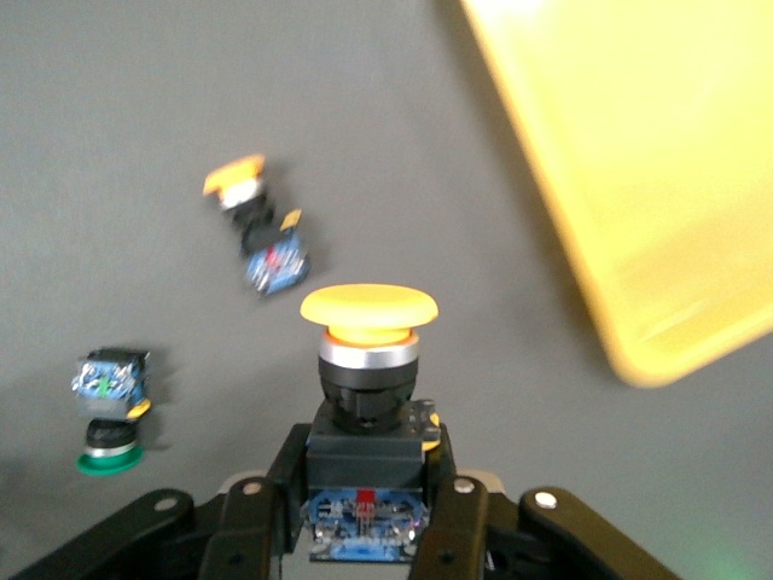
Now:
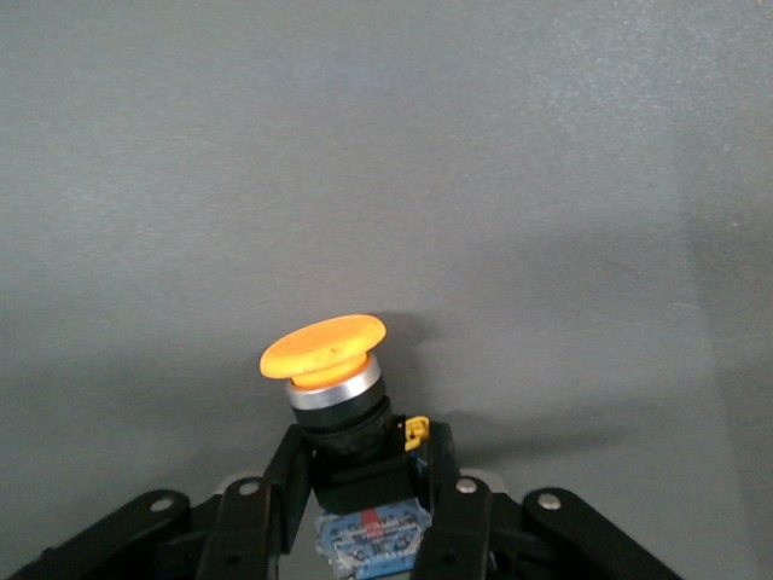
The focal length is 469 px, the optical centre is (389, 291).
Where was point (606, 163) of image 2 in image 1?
[339, 54]
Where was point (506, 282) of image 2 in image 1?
[306, 129]
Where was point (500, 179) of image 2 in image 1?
[287, 74]
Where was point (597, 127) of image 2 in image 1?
[329, 35]
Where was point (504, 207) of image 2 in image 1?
[294, 89]
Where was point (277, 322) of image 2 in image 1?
[191, 180]
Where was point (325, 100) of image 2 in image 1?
[183, 51]
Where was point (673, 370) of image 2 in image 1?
[406, 157]
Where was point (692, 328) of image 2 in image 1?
[408, 131]
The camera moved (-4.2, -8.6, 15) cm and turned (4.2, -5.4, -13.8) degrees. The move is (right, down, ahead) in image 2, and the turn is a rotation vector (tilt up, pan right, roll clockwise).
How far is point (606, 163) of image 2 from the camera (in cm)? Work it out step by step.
Same point in image 1: (339, 54)
Lens distortion: small
Without the rotation = (339, 54) rotated by (-4.2, 5.4, 13.8) degrees = (436, 96)
Disparity in x = 436 − 606 = -170 px
Pixels from centre = 436 − 389 = 47 px
Depth = (focal length × move right − pixels from centre × move ahead) / disparity = (469 × (-4.2) − 47 × 15) / (-170) = (-1969.8 − 705) / (-170) = -2674.8 / (-170) = 15.7 cm
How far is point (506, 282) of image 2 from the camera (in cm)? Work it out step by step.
Same point in image 1: (306, 129)
Lens distortion: small
Without the rotation = (306, 129) rotated by (-4.2, 5.4, 13.8) degrees = (387, 158)
Disparity in y = 158 − 282 = -124 px
Pixels from centre = 158 − 291 = -133 px
Depth = (focal length × move down − pixels from centre × move ahead) / disparity = (469 × (-8.6) − (-133) × 15) / (-124) = (-4033.4 − (-1995)) / (-124) = -2038.4 / (-124) = 16.4 cm
